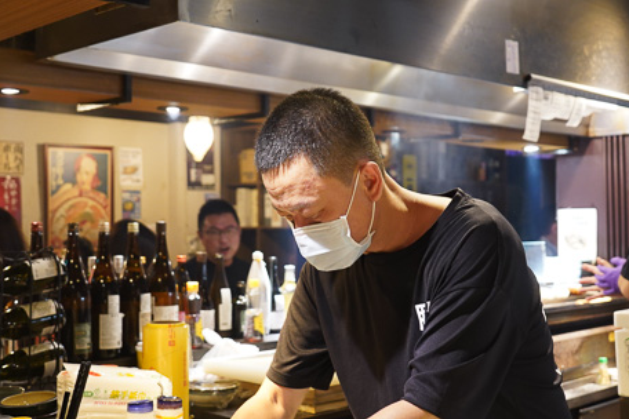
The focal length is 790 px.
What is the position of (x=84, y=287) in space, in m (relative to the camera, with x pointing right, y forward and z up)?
(-0.93, 3.16, -0.32)

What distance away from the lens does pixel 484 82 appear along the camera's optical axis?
372cm

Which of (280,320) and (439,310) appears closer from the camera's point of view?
(439,310)

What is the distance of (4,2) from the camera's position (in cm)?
188

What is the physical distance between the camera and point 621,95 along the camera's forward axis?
15.0 ft

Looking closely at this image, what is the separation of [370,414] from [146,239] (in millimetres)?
3384

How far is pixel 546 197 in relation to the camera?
630 cm

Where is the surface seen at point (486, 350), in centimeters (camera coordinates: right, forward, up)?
(35, 161, -29)

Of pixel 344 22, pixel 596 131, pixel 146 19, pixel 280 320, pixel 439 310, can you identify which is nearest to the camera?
pixel 439 310

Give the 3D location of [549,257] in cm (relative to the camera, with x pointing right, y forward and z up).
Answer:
(151, 507, -31)

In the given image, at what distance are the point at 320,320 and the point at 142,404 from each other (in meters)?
0.50

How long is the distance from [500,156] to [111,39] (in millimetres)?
3980

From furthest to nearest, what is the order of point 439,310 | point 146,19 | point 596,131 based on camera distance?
point 596,131
point 146,19
point 439,310

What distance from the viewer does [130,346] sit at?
3.14 metres

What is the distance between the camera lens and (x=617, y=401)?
12.4ft

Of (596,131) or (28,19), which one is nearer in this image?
(28,19)

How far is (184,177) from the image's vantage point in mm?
7197

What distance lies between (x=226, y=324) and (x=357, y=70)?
143cm

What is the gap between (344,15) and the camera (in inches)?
121

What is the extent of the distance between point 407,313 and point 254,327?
185 cm

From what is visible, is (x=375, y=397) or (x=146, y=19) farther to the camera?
(x=146, y=19)

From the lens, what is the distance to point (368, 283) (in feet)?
6.46

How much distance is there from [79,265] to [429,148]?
8.66 ft
